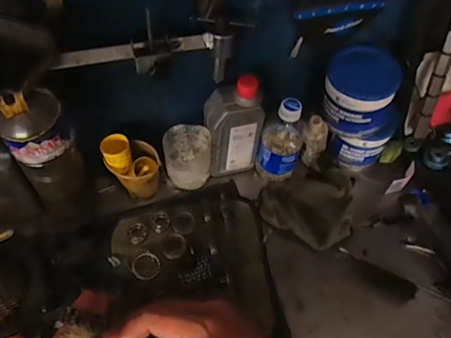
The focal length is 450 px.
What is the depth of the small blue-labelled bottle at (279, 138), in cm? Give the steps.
Edge pixels: (294, 97), (270, 180)
Physical size: about 13.1 cm
Size in pixels = sqrt((294 - 270)^2 + (180 - 97)^2) = 86 px
Depth = focal length * physical size / size in pixels = 450 * 13.1 / 86 = 68.5 cm
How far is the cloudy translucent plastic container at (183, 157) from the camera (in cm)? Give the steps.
Edge pixels: (185, 124), (186, 190)
Physical size: about 10.2 cm
Size in pixels = sqrt((186 - 185)^2 + (190 - 124)^2) = 66 px
Depth = focal length * physical size / size in pixels = 450 * 10.2 / 66 = 69.5 cm
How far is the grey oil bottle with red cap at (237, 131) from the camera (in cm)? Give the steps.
Edge pixels: (239, 77), (251, 168)
Physical size: about 14.0 cm
Size in pixels = sqrt((251 - 239)^2 + (168 - 77)^2) = 92 px
Depth = focal length * physical size / size in pixels = 450 * 14.0 / 92 = 68.5 cm
